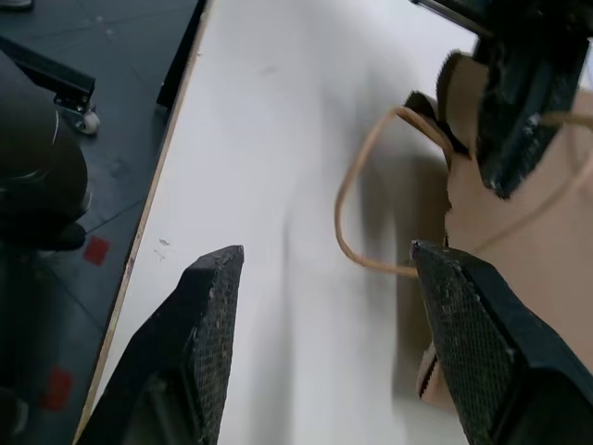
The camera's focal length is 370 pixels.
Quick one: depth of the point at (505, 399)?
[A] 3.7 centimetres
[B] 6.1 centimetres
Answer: [B]
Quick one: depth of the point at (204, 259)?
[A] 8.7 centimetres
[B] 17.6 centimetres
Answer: [A]
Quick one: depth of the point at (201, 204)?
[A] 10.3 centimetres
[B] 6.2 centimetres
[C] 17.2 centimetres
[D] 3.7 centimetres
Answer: [C]
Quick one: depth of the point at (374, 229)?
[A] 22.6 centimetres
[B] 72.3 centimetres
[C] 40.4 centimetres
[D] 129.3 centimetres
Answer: [A]
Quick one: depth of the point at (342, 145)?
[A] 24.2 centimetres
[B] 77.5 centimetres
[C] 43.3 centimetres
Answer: [A]
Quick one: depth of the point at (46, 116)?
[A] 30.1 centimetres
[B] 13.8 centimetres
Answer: [A]
